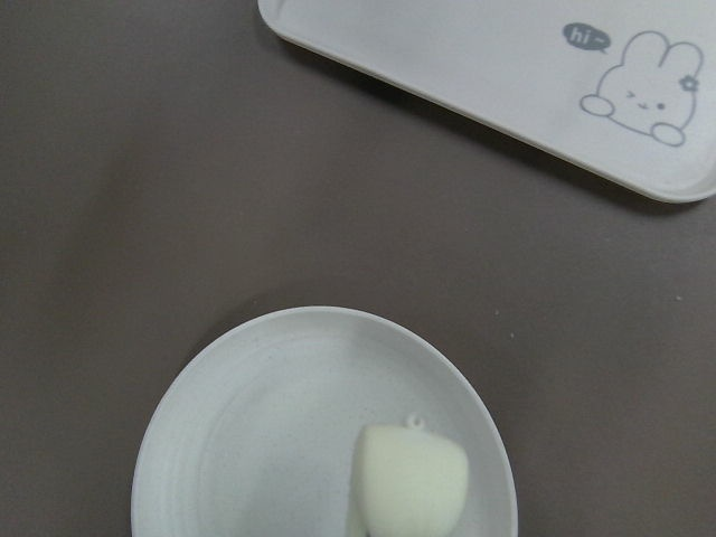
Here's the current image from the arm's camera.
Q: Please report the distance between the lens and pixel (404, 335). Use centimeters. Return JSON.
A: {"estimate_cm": 26.6}
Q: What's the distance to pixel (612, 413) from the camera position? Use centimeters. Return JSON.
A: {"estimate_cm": 26.8}
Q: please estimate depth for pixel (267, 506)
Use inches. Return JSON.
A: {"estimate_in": 11.1}
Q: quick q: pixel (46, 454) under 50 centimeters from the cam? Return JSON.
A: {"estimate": true}
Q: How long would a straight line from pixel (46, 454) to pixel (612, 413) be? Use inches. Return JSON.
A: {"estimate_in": 12.9}
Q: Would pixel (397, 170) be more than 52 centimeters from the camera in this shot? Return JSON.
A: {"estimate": false}
